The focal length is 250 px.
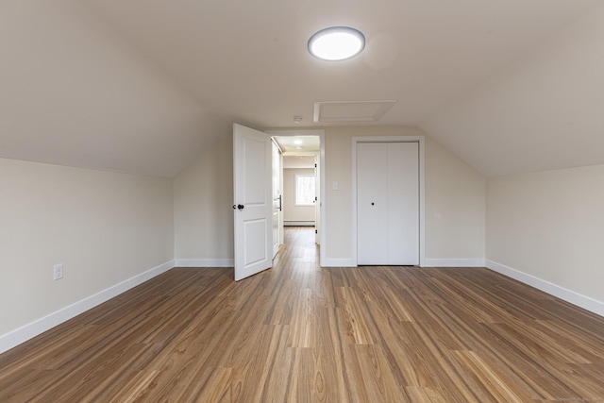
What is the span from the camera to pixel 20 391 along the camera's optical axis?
1.36 meters

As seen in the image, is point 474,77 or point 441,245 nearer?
point 474,77

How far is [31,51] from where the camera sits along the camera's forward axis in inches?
52.4

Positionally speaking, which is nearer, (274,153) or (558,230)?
(558,230)

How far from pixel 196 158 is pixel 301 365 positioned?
127 inches

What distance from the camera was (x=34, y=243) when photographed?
190 cm

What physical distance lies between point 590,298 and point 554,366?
1271mm

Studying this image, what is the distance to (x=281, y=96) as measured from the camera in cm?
258

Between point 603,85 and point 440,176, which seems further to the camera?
point 440,176

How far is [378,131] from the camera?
371 cm

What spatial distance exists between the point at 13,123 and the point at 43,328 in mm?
1562

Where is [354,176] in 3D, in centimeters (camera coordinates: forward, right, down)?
(375, 80, -37)

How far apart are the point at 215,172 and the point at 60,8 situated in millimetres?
2578

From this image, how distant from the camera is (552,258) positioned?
261 cm

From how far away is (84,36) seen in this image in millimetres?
1449

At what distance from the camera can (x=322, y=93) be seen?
2504mm

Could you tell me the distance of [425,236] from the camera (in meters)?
3.69

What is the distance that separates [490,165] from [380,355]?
9.69ft

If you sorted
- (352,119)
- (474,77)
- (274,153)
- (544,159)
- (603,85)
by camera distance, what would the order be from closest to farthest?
(603,85) → (474,77) → (544,159) → (352,119) → (274,153)

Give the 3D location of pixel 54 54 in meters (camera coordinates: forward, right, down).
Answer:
(1.41, -1.42, -0.84)

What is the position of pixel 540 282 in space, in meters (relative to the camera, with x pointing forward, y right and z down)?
(2.73, 2.64, 0.90)

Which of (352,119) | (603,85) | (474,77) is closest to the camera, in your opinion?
(603,85)

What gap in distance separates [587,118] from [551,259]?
154 cm
